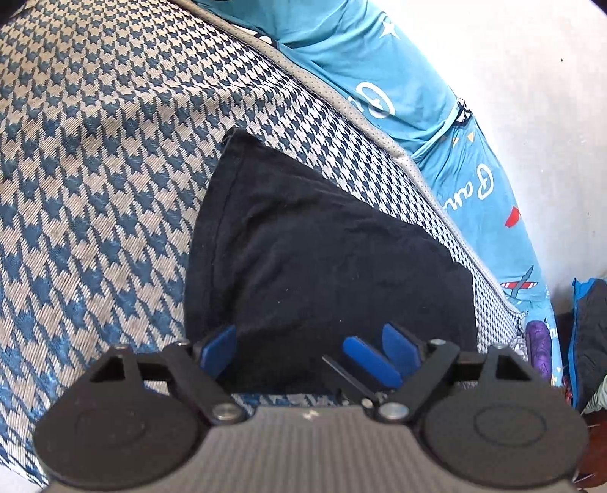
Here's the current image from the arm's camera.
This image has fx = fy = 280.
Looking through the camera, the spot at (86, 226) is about 5.0 inches away.
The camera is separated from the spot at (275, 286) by 8.2 inches.
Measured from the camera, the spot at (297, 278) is 8.8 inches away.
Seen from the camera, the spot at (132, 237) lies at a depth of 5.9 inches.
